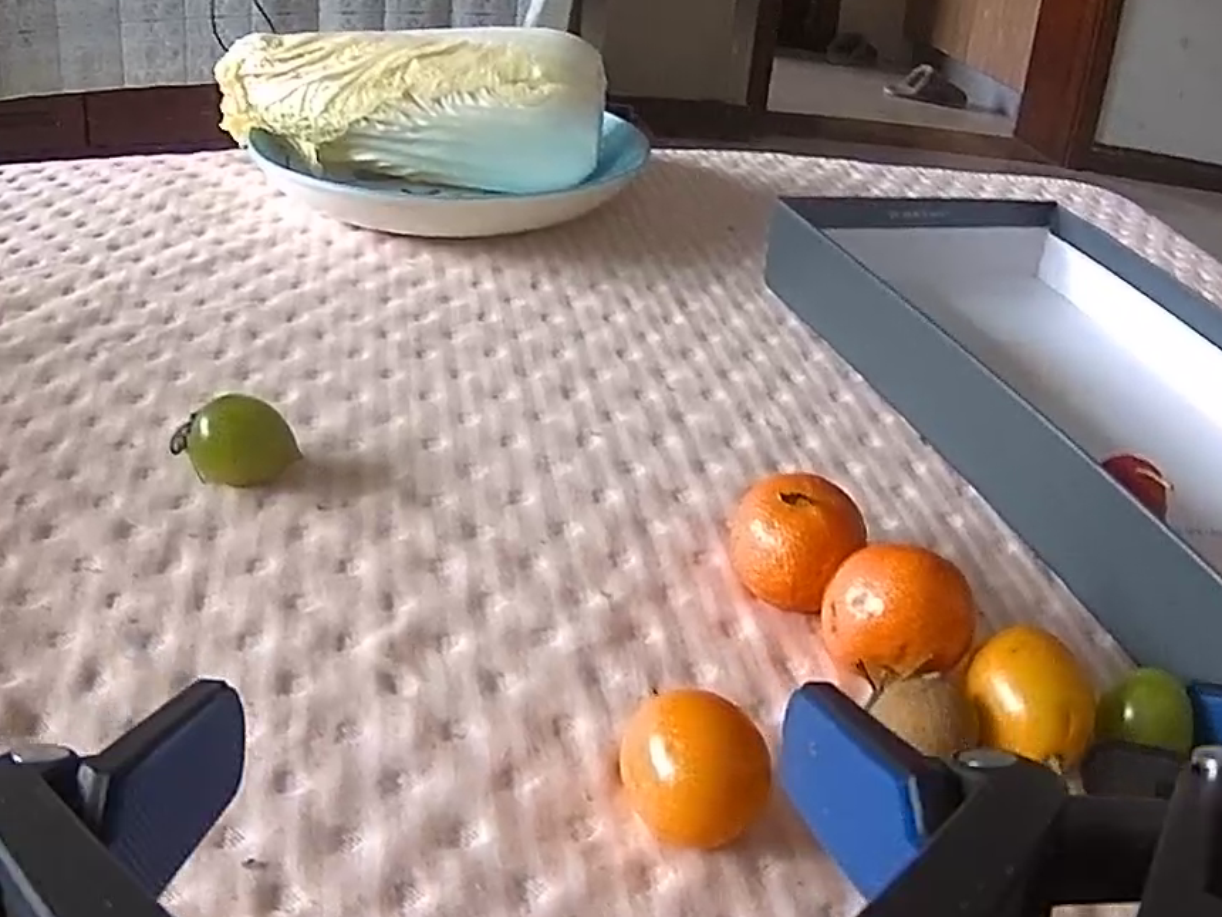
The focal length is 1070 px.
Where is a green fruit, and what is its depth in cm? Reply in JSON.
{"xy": [238, 442], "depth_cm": 30.3}
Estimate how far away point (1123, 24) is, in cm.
226.1
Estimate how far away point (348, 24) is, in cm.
167.9
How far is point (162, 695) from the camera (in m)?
0.240
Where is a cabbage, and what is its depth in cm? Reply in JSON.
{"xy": [475, 108], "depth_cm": 47.9}
